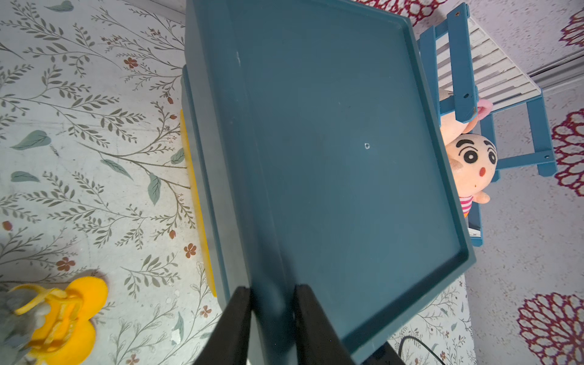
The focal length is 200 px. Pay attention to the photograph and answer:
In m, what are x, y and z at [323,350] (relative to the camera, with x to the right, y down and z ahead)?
(0.014, 0.048, 0.062)

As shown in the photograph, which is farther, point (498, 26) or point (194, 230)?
point (498, 26)

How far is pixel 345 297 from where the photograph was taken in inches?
4.28

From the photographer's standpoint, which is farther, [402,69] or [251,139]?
[402,69]

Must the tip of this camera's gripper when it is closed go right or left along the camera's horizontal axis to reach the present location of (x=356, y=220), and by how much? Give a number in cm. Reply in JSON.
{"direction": "right", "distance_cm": 4.7}

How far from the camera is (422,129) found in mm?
169

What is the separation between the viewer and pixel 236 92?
0.097 meters

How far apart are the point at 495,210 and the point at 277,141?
767 millimetres

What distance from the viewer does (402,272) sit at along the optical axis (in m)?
0.132

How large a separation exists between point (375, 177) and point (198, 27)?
0.130m

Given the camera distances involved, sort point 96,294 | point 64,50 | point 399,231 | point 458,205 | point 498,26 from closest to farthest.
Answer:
point 399,231
point 458,205
point 96,294
point 64,50
point 498,26

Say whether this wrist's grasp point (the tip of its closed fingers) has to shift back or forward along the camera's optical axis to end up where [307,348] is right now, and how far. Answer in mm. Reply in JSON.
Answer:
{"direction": "back", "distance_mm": 28}

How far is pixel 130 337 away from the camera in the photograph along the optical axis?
9.28 inches

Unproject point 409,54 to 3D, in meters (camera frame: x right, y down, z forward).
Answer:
(0.114, -0.102, 0.176)

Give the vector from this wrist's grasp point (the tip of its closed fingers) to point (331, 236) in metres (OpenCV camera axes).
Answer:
(0.029, -0.022, 0.016)

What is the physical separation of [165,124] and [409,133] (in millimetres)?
294

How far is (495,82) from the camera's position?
0.389m

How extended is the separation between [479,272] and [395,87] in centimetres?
70.9

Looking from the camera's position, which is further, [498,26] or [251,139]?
[498,26]

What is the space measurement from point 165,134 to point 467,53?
42.0 cm

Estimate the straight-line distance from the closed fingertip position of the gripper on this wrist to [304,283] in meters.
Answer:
0.014

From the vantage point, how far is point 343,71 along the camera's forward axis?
13.8 cm

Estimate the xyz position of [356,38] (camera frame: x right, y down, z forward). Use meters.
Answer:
(0.058, -0.098, 0.149)

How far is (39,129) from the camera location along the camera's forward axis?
229 millimetres

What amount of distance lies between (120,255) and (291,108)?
26.4cm

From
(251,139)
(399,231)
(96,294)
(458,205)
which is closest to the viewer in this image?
(251,139)

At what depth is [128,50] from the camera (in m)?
0.282
